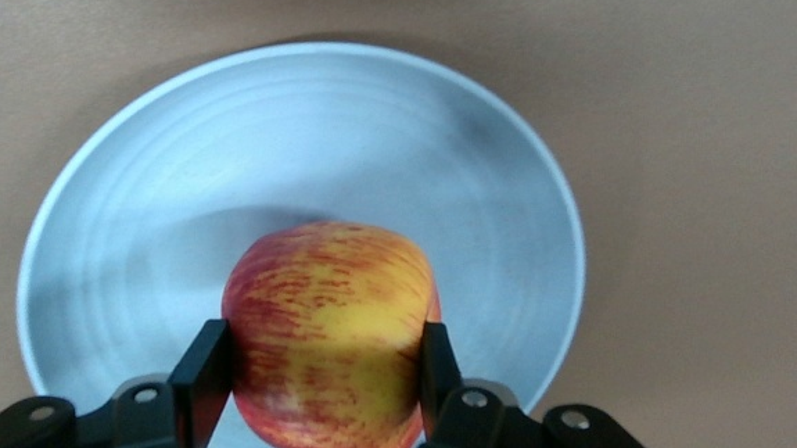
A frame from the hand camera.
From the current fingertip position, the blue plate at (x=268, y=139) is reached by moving 2.0 cm to the left, 6.9 cm up and 2.6 cm forward.
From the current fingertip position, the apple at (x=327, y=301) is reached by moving 0.3 cm to the right, 3.2 cm up and 3.1 cm back.
